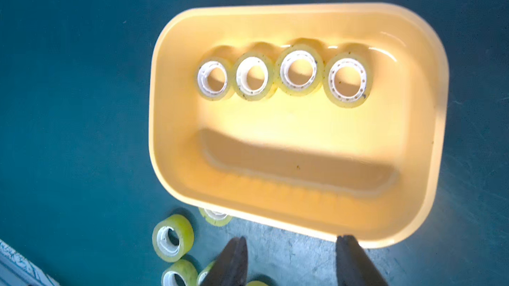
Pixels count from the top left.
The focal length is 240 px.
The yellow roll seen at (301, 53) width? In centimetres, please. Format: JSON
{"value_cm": 4.7}

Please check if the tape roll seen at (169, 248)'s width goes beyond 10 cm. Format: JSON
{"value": false}

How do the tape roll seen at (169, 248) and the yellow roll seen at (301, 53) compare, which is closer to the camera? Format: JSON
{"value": "yellow roll"}

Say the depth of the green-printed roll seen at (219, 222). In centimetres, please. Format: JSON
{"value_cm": 26.6}

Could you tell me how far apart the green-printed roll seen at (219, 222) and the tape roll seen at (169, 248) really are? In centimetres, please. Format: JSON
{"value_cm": 8.6}

